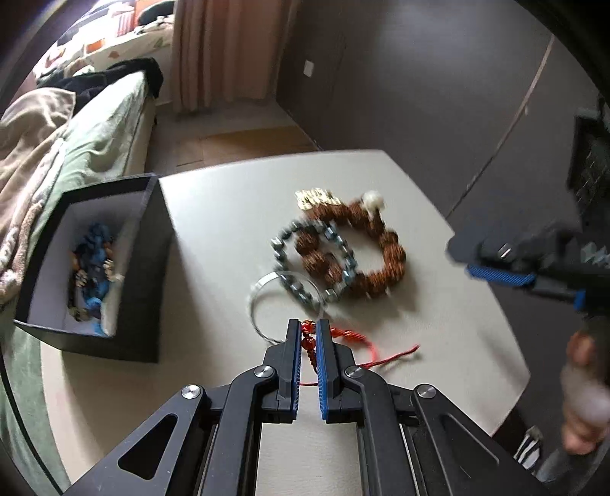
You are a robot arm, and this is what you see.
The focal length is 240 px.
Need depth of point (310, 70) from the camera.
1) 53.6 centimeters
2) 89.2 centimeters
2) 89.2 centimeters
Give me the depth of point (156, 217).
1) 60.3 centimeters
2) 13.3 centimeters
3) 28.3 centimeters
2) 13.3 centimeters
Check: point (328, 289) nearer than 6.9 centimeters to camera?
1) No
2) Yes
1) No
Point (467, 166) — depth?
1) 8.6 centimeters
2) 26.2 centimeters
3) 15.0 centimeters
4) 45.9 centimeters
4) 45.9 centimeters
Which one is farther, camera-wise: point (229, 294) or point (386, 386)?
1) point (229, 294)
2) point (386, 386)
1) point (229, 294)
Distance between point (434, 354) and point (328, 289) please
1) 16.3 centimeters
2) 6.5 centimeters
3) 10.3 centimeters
3) 10.3 centimeters
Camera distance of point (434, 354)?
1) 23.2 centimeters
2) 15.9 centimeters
2) 15.9 centimeters
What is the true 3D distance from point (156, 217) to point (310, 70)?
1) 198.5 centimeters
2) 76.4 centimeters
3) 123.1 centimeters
3) 123.1 centimeters
